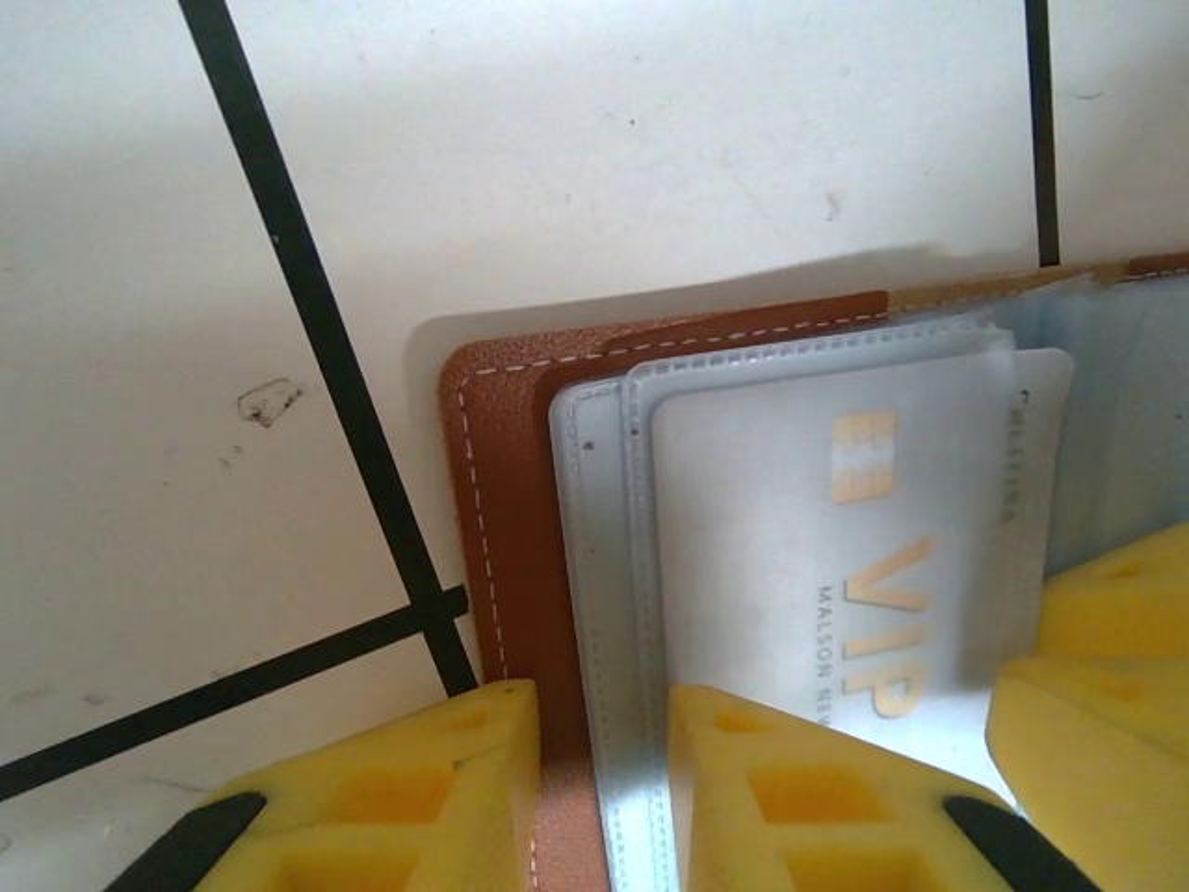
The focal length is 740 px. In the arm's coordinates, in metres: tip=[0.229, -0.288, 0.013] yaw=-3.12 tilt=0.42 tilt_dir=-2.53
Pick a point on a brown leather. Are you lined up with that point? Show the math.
Brown leather: pixel (502, 385)
Where the gripper would land: (602, 718)
Gap right in the image ≈ -0.011 m
Gap up in the image ≈ 0.043 m
Image right, in the arm's axes = (cos(yaw), sin(yaw)) = (cos(-3.12), sin(-3.12)) = (-1.000, -0.022)
Image up, in the arm's axes = (-sin(yaw), cos(yaw)) = (0.022, -1.000)
Move = gap right * image right + gap up * image up = -0.011 * (-1.000, -0.022) + 0.043 * (0.022, -1.000) = (0.012, -0.043) m
Goal = tip + move = (0.229, -0.288) + (0.012, -0.043) = (0.241, -0.331) m
Length of the move = sqrt(0.012^2 + (-0.043)^2) = 0.045 m
Lined up (within 0.02 m)? 0.045 >= 0.02, so no
